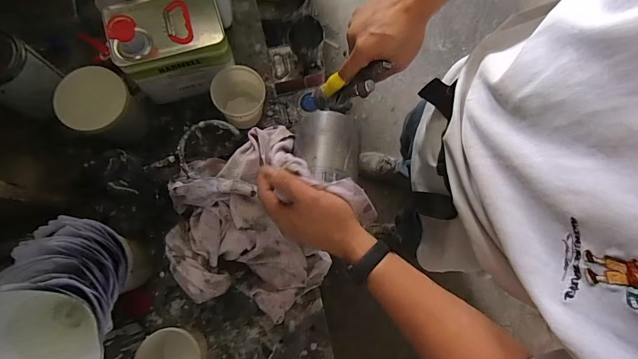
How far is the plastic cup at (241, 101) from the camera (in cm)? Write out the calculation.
Edge pixels: (239, 65), (239, 129)
Real size ≈ 11.9 cm
Size in the image = 129 − 65 = 64 px
Focal length ≈ 350 px
Depth = focal length × real size ÷ size in the image = 350 × 11.9 ÷ 64 = 65.1 cm
